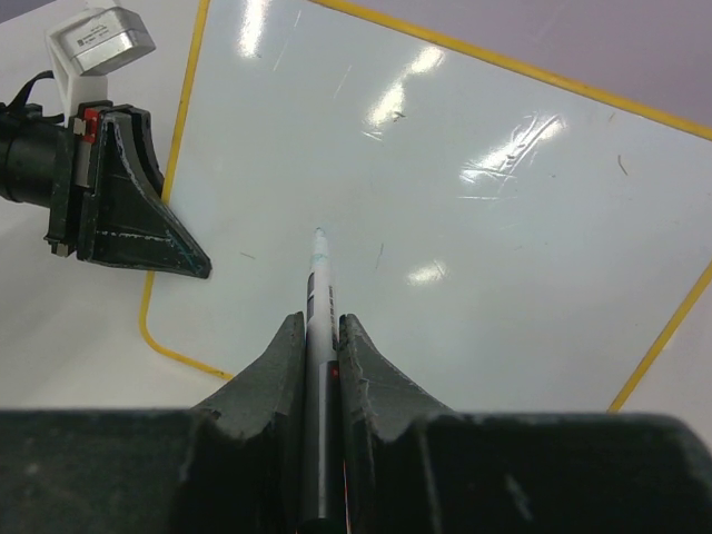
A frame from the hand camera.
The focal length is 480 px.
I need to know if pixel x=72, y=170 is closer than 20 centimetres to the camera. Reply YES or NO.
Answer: NO
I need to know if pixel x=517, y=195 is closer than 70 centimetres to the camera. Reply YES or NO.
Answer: YES
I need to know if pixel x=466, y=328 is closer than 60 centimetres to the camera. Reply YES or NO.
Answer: YES
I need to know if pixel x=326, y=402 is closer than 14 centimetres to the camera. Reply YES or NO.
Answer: YES
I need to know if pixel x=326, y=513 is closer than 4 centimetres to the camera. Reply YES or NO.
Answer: NO
